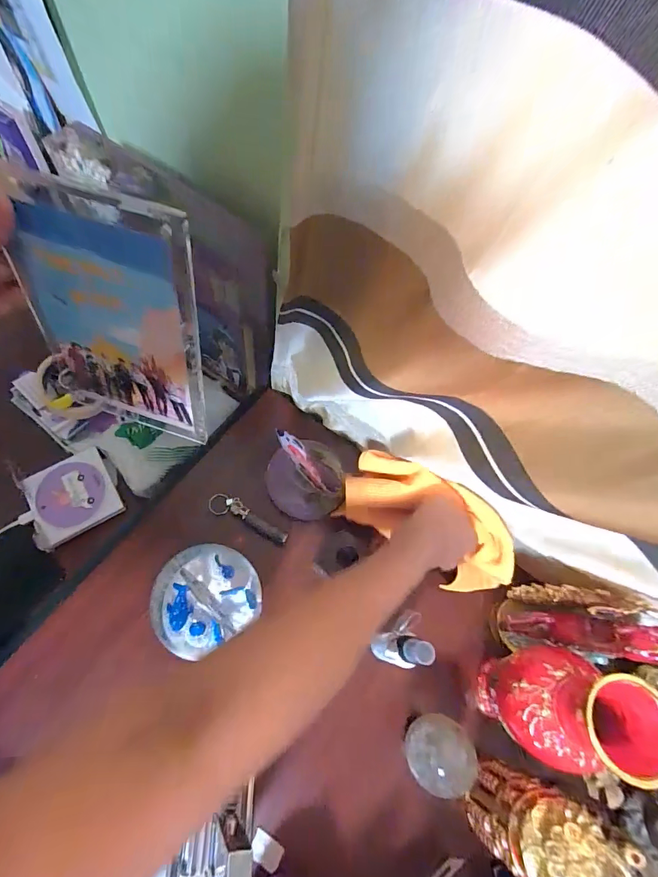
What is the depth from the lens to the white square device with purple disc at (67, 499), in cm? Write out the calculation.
Opposite edges: (30, 519), (111, 478)
Physical size across the line of sight ≈ 11.7 cm
Size in pixels = √((111 - 30)² + (519 - 478)²) = 91 px
Focal length ≈ 400 px
Depth = focal length × physical size / size in pixels = 400 × 11.7 / 91 = 51.4 cm
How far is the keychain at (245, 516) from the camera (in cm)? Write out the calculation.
Opposite edges: (209, 499), (287, 538)
Physical size across the line of sight ≈ 10.1 cm
Size in pixels = √((287 - 209)² + (538 - 499)²) = 87 px
Depth = focal length × physical size / size in pixels = 400 × 10.1 / 87 = 46.4 cm
